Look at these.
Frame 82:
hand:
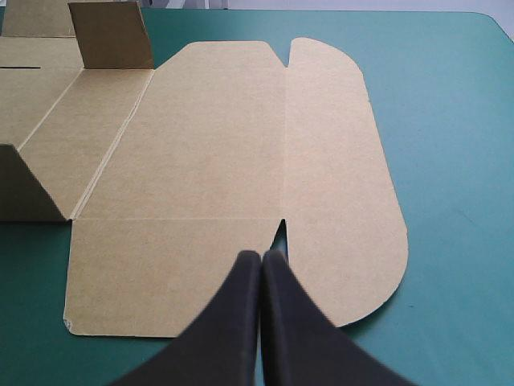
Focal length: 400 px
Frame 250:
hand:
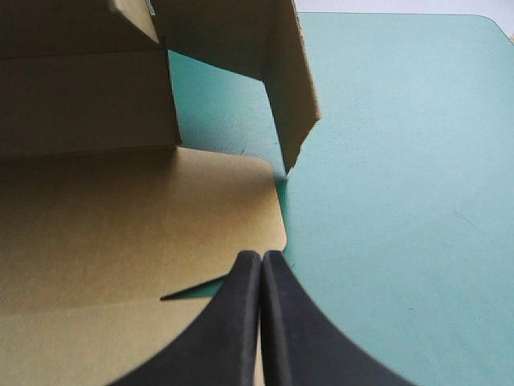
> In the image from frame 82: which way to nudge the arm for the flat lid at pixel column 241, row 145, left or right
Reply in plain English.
The flat lid at pixel column 241, row 145? left.
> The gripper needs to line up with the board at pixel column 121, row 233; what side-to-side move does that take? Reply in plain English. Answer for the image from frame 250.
Something like 11.1 cm to the left.
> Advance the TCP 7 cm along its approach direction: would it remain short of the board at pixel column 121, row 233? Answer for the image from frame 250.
yep
